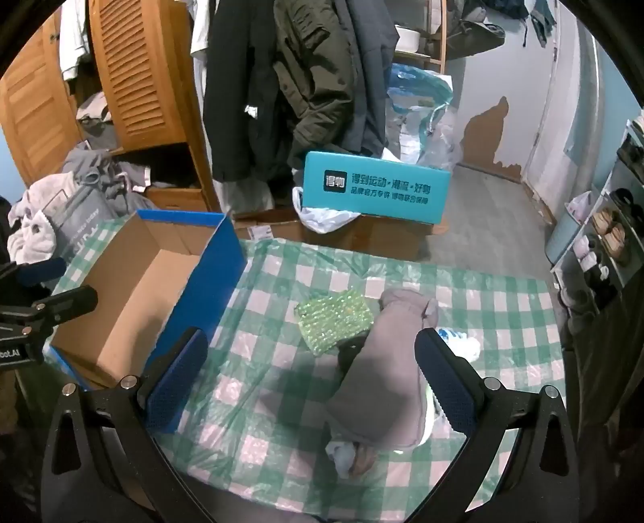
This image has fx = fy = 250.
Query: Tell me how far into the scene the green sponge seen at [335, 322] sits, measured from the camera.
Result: Around 13.7 in
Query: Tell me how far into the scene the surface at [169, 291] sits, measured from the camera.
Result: Around 15.5 in
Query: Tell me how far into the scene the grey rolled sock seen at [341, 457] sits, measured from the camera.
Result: Around 7.1 in
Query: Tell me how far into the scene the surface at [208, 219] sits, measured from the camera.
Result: Around 13.7 in
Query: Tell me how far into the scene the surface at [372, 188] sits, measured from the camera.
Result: Around 21.2 in
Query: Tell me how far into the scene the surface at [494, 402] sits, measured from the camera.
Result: Around 2.0 in
